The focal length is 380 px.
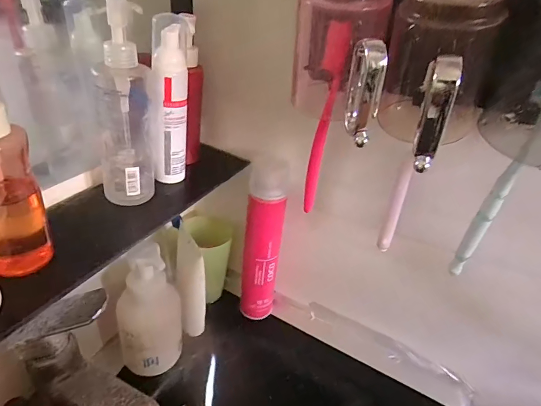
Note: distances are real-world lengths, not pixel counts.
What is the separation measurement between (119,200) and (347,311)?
0.372 metres

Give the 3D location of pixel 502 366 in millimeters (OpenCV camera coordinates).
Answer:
(301, 212, 489)

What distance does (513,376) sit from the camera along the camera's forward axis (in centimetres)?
49.0

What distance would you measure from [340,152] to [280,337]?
0.301m

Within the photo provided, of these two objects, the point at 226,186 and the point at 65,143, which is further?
the point at 226,186

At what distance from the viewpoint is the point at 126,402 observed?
0.361m

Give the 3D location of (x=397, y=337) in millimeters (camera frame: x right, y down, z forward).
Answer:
(187, 199, 555)

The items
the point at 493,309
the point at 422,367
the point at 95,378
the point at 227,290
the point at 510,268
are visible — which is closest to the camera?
the point at 95,378

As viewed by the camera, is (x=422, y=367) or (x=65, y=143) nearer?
(x=65, y=143)

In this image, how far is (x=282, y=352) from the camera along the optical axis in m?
0.568

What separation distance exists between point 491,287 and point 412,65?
12.08 inches

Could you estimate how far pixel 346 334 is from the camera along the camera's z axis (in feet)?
1.884

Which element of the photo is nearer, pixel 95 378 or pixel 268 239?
pixel 95 378

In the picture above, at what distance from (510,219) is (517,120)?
0.130 metres

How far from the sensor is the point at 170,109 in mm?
392

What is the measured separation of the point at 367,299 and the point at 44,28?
0.513 metres

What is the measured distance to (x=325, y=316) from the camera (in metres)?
0.588

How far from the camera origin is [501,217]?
39.1cm

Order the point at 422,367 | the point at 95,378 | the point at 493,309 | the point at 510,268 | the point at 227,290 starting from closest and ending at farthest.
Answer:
1. the point at 95,378
2. the point at 510,268
3. the point at 493,309
4. the point at 422,367
5. the point at 227,290

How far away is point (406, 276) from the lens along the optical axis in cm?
51.5

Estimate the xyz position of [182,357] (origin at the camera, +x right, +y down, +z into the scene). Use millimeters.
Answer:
(-125, 220, 536)

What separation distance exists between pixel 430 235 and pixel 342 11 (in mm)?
294

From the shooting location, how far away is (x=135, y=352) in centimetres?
47.9
